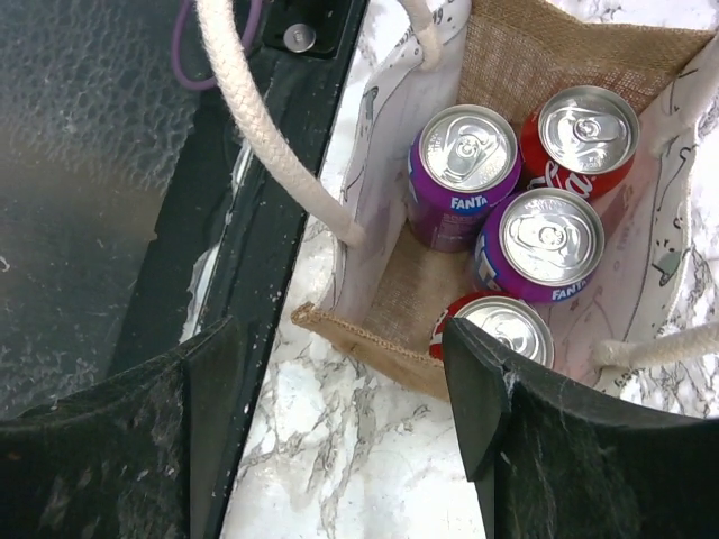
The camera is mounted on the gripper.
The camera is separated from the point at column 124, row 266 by fifteen inches.
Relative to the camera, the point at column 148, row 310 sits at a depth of fourteen inches.
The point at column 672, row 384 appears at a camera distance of twelve inches.
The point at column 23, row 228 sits fifteen inches from the camera.
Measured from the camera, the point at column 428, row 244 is thirteen inches away.
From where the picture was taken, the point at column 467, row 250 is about thirteen inches away.
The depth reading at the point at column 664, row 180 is eight inches.
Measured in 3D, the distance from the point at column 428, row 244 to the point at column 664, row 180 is six inches.
